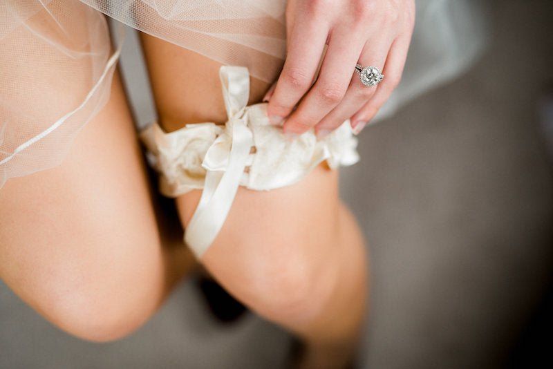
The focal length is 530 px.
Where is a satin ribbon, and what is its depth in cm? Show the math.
Position in the image: (223, 163)
Opposite edges: (198, 258), (245, 68)
Size in pixels = √((245 − 198)² + (258 − 68)²) = 196 px
True size ≈ 13.8 cm
Distance from the camera = focal length × true size ÷ size in pixels = 530 × 13.8 ÷ 196 = 37.3 cm
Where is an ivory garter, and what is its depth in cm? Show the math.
Position in the image: (236, 157)
Opposite edges: (161, 176), (350, 128)
Size in pixels = √((350 − 161)² + (176 − 128)²) = 195 px
True size ≈ 14.1 cm
Distance from the camera = focal length × true size ÷ size in pixels = 530 × 14.1 ÷ 195 = 38.3 cm
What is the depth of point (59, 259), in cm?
38.6
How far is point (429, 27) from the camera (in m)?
0.471
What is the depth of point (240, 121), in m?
0.370
